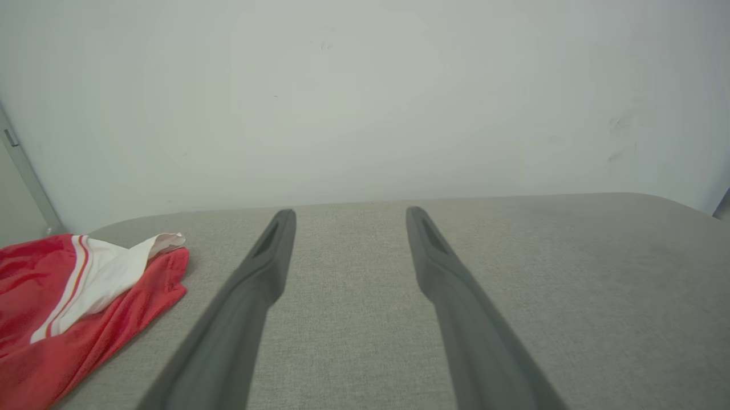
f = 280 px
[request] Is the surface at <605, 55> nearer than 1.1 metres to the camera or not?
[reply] yes
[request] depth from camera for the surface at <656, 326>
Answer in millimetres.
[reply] About 247 millimetres.
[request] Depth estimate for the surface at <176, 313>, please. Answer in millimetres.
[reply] 261 millimetres, roughly.
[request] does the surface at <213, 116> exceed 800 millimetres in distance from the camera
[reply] no
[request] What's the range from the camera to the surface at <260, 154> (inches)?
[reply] Estimated at 23.8 inches.
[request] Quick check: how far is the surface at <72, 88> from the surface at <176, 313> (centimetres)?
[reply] I'd say 56.1 centimetres.
